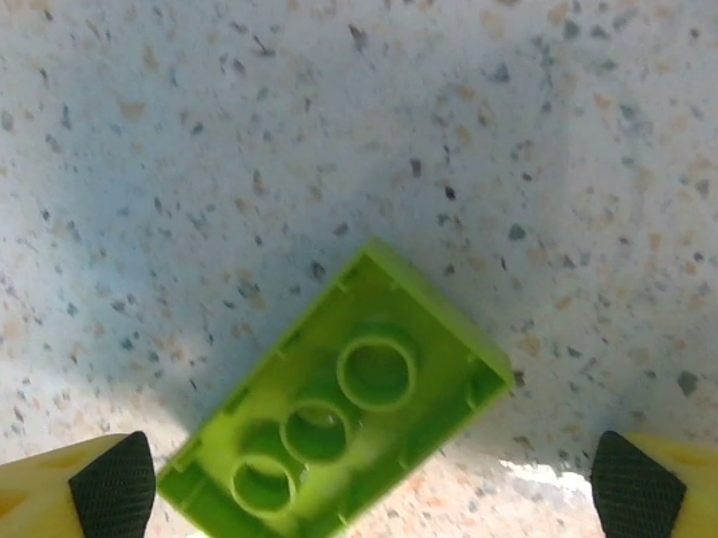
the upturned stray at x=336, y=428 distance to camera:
9.5 centimetres.
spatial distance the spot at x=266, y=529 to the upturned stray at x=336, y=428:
2.7 centimetres.
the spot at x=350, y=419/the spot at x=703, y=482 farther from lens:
The spot at x=350, y=419.
